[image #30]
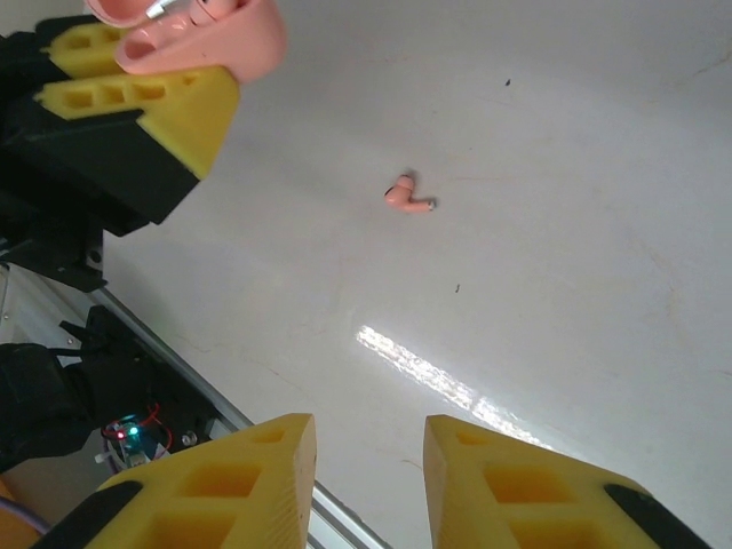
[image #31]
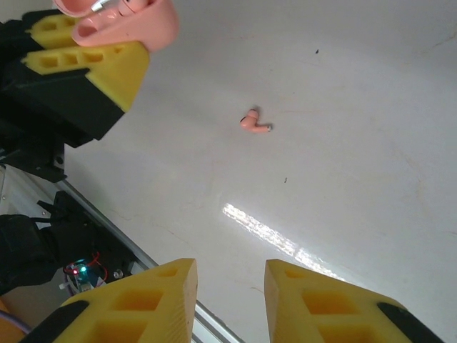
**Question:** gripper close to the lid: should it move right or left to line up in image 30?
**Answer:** left

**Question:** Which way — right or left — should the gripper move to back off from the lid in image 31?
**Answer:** right

